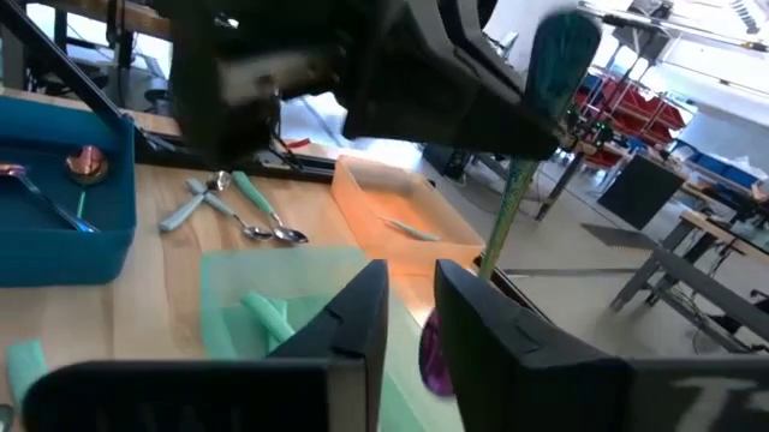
**How much approach distance remains between the fingertips and the blue bin located at column 52, row 256?**
approximately 19 cm

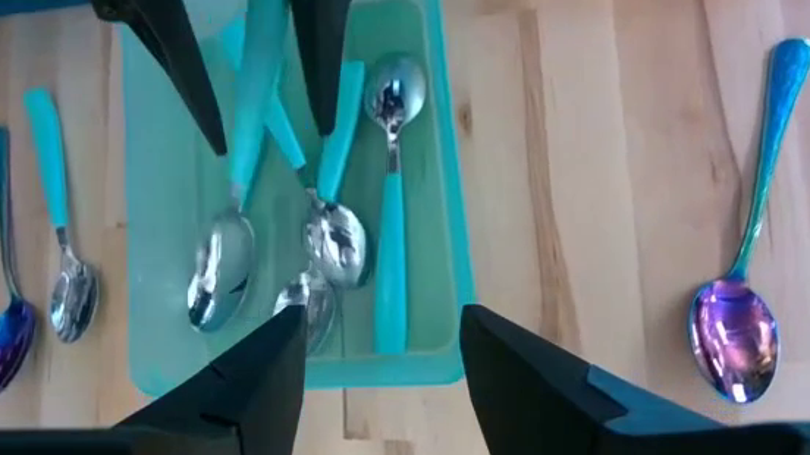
**How much approach distance remains between the fingertips and the teal handle located at column 37, row 99?**
approximately 28 cm

